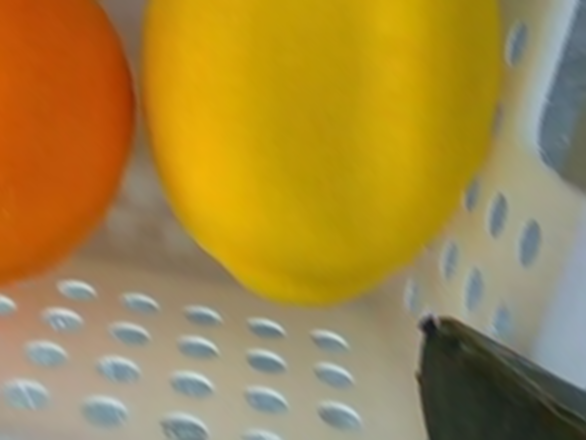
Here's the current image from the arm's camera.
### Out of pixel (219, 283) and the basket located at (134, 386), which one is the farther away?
It would be pixel (219, 283).

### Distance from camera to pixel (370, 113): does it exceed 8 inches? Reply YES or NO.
NO

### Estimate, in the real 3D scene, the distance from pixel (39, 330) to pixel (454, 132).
Best guess: 3.5 inches.

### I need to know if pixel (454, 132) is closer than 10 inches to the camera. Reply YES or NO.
YES

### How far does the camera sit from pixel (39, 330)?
The camera is 6.8 inches from pixel (39, 330).

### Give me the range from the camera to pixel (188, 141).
It's roughly 6.2 inches from the lens.

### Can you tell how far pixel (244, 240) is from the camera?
It's about 6.3 inches away.

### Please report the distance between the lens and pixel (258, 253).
Roughly 6.3 inches from the viewpoint.

